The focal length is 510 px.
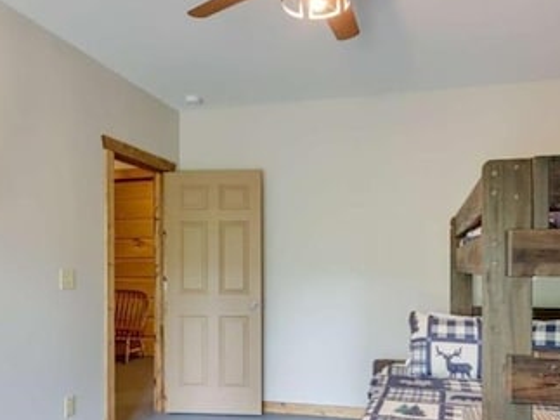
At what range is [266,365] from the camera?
4023mm

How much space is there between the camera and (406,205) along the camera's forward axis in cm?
384

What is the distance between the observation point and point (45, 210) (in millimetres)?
2836

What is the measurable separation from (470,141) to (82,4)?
2.67m

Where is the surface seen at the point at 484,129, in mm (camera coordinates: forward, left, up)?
(3759, -1500, 572)

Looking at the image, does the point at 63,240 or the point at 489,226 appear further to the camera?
the point at 63,240

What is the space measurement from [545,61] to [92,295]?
3233mm

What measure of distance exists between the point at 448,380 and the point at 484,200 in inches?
68.2

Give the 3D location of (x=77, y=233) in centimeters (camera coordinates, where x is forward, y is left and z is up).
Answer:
(307, 121, -15)

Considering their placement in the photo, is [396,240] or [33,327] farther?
[396,240]

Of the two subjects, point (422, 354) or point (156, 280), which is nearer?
point (422, 354)

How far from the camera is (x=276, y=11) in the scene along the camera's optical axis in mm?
2698

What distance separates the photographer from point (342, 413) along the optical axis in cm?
380

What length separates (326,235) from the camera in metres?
4.00

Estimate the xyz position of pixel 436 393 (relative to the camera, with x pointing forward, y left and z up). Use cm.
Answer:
(255, -82, -97)

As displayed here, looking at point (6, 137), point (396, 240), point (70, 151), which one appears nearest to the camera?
point (6, 137)

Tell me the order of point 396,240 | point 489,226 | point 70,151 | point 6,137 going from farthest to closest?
point 396,240 > point 70,151 > point 6,137 > point 489,226

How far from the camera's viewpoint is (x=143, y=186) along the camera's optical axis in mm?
6862

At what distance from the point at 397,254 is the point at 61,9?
104 inches

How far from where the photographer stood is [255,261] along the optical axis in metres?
3.99

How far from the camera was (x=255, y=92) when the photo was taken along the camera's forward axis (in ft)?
12.9

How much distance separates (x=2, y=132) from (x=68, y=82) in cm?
62

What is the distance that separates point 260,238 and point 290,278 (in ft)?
1.31
